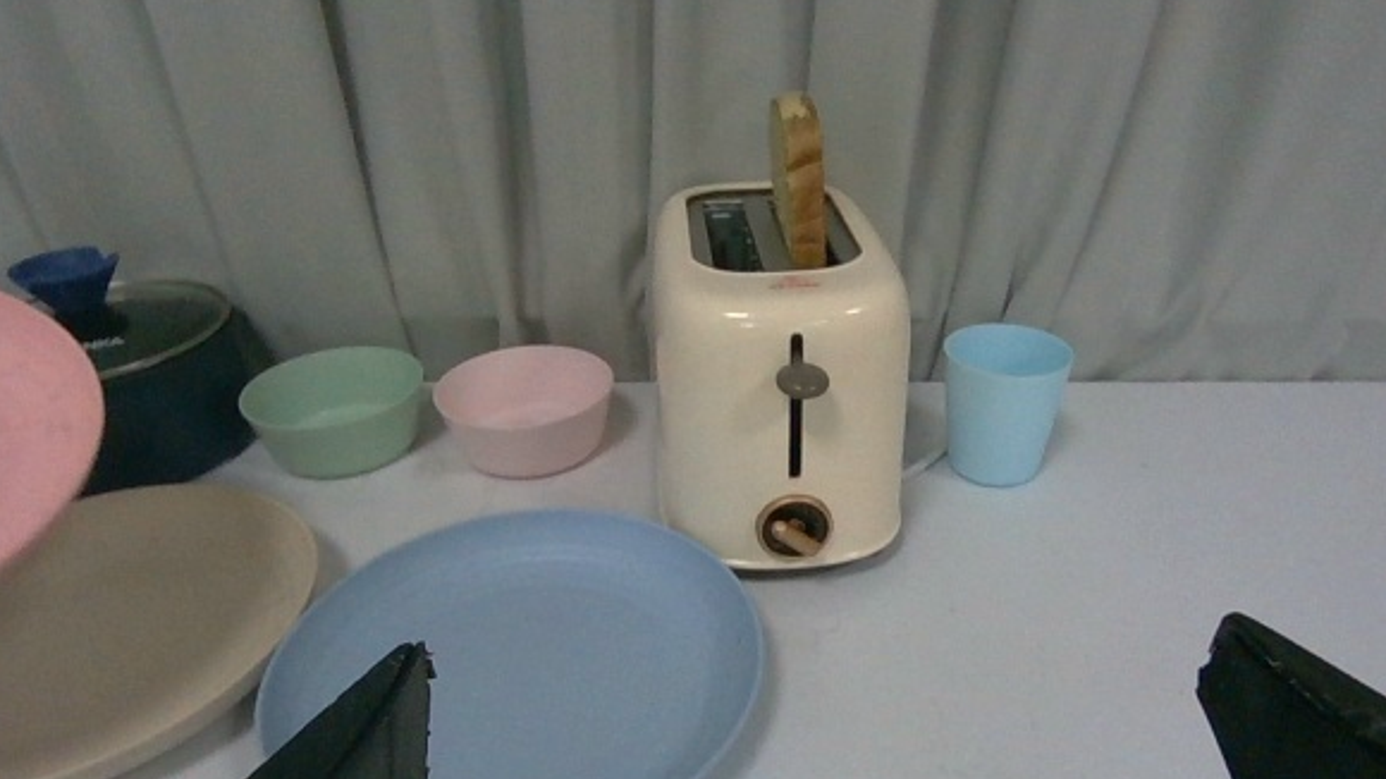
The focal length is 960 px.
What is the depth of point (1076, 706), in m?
0.439
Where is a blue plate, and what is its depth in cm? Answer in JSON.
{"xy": [522, 677], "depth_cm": 45.4}
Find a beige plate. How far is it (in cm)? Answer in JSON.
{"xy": [103, 627], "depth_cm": 49.1}
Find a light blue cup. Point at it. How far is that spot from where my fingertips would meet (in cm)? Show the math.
Where the fingertips would meet: at (776, 650), depth: about 10.0 cm
Light blue cup: at (1004, 402), depth: about 55.9 cm
Forward = object depth - fingertip depth = 55.9 - 10.0 = 45.9 cm
Right of the fingertips: about 17.1 cm
Down from the fingertips: about -4.3 cm
Distance = sqrt(forward^2 + right^2 + down^2) = sqrt(45.9^2 + 17.1^2 + (-4.3)^2) = 49.2 cm
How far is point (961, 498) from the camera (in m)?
0.585
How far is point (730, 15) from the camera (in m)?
0.559
